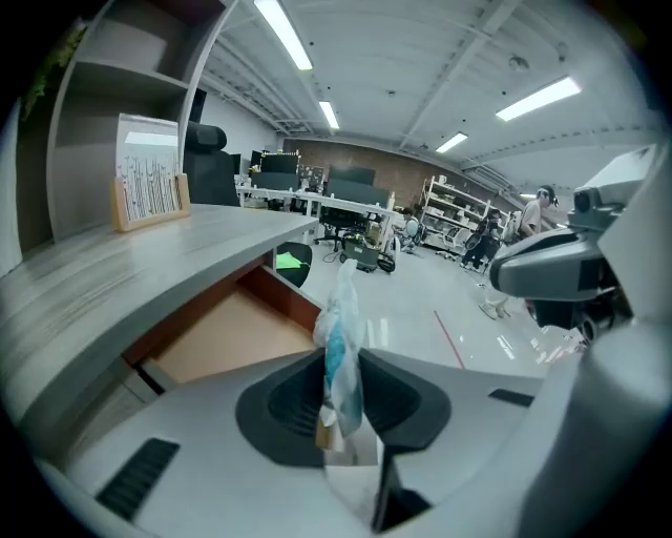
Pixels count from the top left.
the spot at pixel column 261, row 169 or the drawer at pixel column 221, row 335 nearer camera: The drawer at pixel column 221, row 335.
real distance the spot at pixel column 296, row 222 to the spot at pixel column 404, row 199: 478 centimetres.
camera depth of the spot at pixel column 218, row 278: 8 centimetres.
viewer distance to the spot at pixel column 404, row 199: 408 centimetres.
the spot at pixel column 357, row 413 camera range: 8 centimetres.
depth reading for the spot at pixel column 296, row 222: 21 centimetres.
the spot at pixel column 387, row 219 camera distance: 207 centimetres.
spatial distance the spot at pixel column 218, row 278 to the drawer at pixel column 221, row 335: 14 centimetres.
